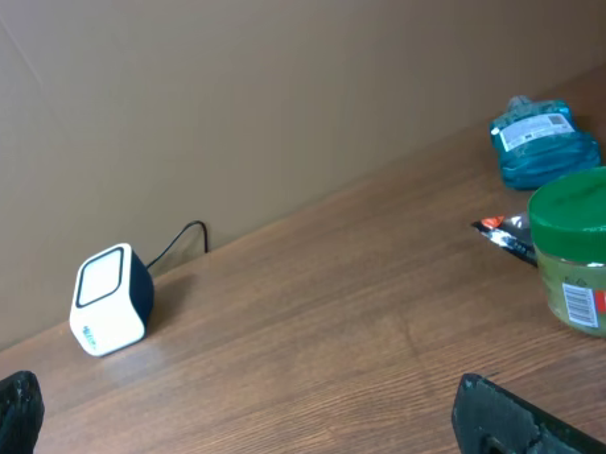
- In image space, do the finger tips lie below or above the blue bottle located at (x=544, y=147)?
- Below.
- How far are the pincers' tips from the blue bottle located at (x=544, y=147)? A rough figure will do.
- Approx. 17 inches.
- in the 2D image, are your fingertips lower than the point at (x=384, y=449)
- No.
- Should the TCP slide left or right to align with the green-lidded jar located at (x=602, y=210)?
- Right.
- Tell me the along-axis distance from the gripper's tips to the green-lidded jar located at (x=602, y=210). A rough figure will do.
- Approx. 6 inches.
